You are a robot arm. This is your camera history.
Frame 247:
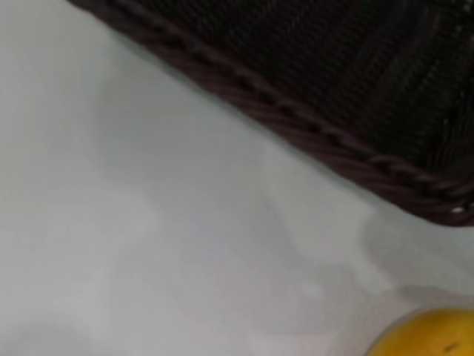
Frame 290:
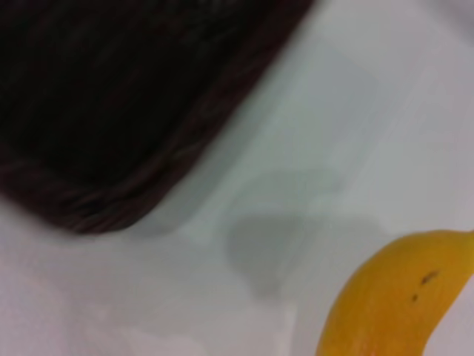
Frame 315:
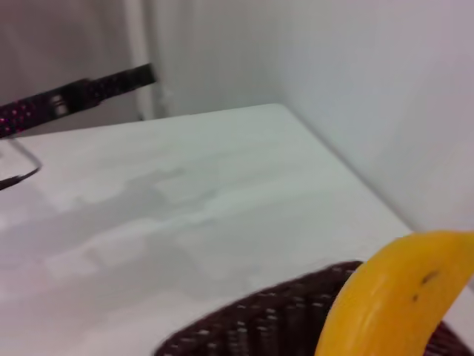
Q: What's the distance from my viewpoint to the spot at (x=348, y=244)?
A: about 494 mm
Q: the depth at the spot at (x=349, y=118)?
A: about 611 mm
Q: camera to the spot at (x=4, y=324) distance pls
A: about 383 mm
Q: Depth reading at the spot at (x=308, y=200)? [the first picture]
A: about 273 mm
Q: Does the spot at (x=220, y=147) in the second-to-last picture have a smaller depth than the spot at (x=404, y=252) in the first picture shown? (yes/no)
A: no
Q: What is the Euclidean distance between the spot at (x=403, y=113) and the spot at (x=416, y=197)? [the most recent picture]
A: about 99 mm
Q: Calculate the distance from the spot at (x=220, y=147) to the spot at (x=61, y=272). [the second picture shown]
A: about 127 mm
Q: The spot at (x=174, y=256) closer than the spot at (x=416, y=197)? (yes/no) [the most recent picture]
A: yes
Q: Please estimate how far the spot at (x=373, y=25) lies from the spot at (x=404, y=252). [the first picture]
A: about 156 mm
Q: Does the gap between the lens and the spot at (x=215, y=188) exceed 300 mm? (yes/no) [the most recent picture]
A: yes
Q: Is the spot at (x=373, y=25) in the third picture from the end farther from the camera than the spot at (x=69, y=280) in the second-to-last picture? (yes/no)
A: yes
